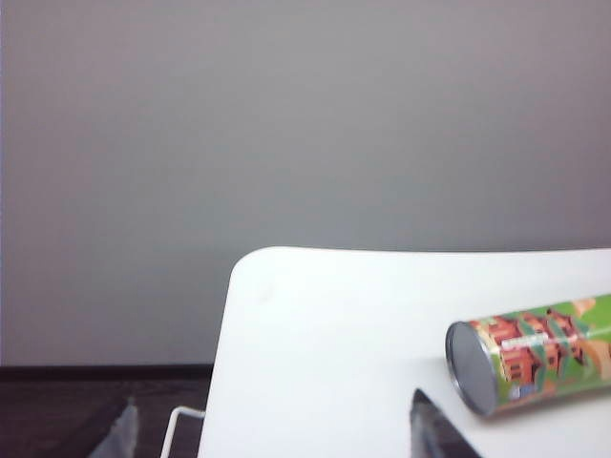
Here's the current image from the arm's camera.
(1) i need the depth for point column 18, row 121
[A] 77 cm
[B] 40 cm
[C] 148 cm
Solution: A
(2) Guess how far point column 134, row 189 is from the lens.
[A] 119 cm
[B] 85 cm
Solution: B
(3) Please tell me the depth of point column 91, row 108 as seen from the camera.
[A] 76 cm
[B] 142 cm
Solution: A
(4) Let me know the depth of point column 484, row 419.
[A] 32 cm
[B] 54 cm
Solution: A
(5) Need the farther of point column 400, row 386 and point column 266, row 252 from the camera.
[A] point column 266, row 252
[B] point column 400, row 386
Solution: A
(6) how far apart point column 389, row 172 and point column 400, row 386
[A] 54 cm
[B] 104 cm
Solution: A
